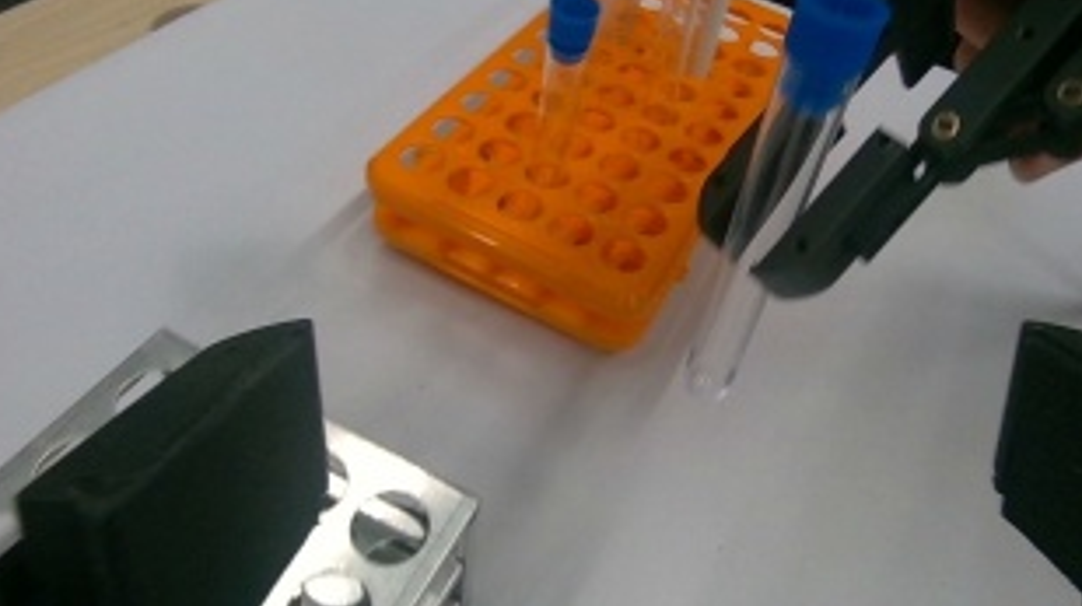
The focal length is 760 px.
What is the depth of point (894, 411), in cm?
32.3
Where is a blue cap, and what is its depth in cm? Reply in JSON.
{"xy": [842, 12], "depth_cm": 13.4}
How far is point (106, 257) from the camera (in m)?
0.305
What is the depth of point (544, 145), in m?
0.300
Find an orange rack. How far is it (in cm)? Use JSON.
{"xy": [569, 232], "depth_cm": 29.6}
